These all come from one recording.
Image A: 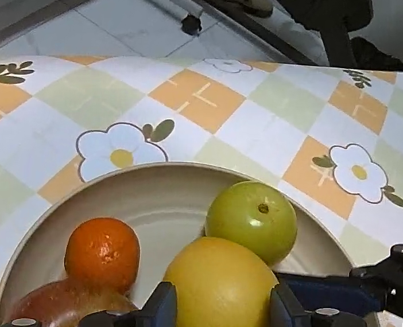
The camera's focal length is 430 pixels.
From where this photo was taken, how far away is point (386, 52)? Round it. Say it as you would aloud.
one hundred twenty-eight centimetres

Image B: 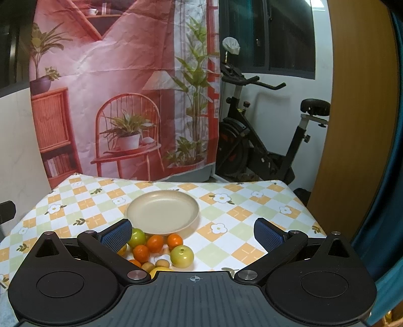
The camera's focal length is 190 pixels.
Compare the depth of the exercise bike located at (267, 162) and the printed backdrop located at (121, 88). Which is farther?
the exercise bike

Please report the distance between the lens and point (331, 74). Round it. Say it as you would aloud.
ninety-one centimetres

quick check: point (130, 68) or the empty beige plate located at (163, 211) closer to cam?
the empty beige plate located at (163, 211)

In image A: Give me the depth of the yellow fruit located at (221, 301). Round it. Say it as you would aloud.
fifteen centimetres

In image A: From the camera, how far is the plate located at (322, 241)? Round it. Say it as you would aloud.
twenty-four centimetres

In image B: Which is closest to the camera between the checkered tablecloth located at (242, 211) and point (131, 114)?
the checkered tablecloth located at (242, 211)

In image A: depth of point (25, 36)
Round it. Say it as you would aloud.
ninety-seven centimetres

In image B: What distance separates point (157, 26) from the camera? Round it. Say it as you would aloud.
eighty-five centimetres

